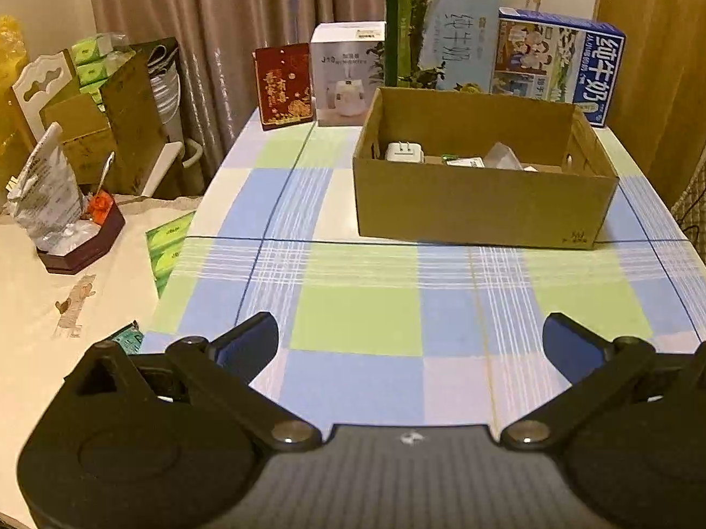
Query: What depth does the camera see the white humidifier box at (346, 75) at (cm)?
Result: That's 71cm.
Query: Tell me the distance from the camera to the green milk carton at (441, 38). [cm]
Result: Approximately 67cm.
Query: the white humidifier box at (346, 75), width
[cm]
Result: 13cm wide.
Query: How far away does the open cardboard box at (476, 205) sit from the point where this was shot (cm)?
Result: Looks like 50cm.
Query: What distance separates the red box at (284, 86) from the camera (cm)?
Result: Roughly 72cm.
